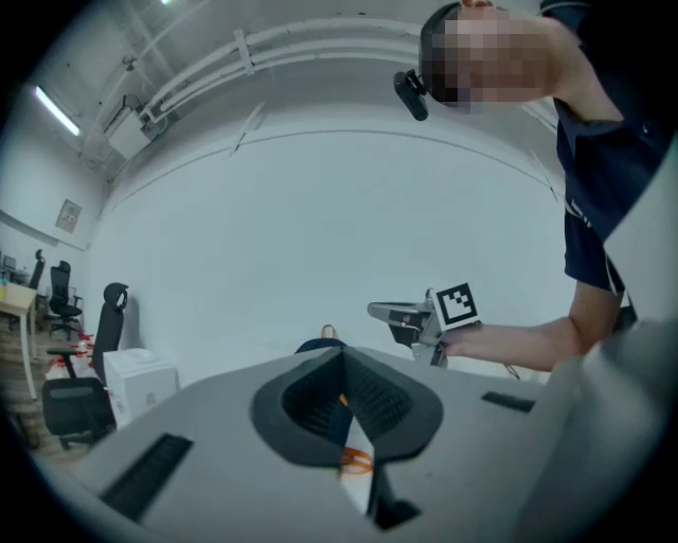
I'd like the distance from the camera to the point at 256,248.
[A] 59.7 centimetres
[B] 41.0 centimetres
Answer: A
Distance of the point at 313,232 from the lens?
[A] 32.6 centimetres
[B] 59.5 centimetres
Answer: B
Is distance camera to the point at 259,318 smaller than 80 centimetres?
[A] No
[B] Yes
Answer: B
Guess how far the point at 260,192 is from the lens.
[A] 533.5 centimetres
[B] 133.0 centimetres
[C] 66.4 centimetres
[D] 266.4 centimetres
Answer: C
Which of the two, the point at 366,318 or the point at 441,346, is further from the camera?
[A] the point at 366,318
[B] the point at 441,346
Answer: A
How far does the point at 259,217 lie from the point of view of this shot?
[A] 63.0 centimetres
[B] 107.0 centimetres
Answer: A
